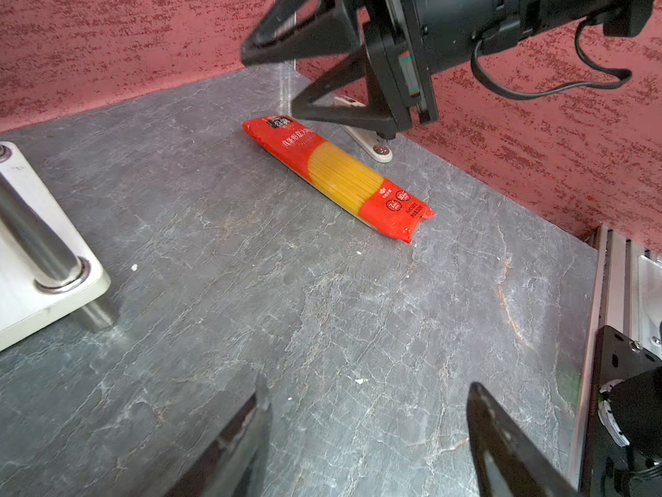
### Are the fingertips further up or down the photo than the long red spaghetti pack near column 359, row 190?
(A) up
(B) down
(B) down

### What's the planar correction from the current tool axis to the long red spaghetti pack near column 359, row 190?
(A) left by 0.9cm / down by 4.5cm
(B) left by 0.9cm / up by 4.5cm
(A) left by 0.9cm / down by 4.5cm

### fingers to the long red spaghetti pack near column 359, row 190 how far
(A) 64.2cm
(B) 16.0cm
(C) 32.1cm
(C) 32.1cm

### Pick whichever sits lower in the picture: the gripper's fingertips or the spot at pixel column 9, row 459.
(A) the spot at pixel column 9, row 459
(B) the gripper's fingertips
(A) the spot at pixel column 9, row 459

